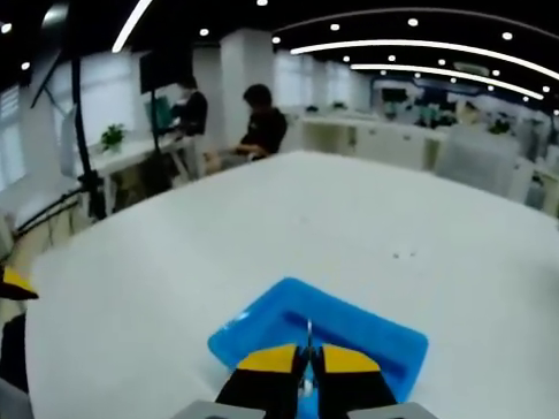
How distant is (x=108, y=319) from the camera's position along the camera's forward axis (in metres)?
0.267

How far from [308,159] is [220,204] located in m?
0.487

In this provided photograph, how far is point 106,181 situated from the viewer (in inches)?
65.33

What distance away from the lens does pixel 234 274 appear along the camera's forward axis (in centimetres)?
35.7

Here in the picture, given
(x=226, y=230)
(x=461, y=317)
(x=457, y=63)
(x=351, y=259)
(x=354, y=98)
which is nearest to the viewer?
(x=461, y=317)

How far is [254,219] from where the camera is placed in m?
0.520

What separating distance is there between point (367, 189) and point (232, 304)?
49.0 cm

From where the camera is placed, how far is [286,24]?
10.255ft

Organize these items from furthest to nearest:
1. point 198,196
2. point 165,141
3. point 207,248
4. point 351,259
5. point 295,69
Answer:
point 295,69 → point 165,141 → point 198,196 → point 207,248 → point 351,259

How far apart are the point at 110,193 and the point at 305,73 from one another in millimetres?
4872

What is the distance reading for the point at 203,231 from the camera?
483 mm

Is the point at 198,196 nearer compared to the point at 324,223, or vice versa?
the point at 324,223

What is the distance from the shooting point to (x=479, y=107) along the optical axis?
3729 mm

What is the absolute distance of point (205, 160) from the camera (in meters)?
2.260

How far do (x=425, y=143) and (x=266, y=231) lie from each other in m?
2.173

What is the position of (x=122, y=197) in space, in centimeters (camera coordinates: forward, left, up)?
(208.6, 158.3, 14.4)

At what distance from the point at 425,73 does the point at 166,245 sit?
6.173 meters

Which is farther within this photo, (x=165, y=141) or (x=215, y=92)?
(x=215, y=92)

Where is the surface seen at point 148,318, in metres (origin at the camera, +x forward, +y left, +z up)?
(0.276, 0.183, -0.143)

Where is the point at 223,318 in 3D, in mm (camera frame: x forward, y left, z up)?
(279, 73, -134)

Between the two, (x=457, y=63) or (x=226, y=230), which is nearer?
(x=226, y=230)

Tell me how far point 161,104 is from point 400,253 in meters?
1.843

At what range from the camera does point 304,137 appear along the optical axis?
3115 mm
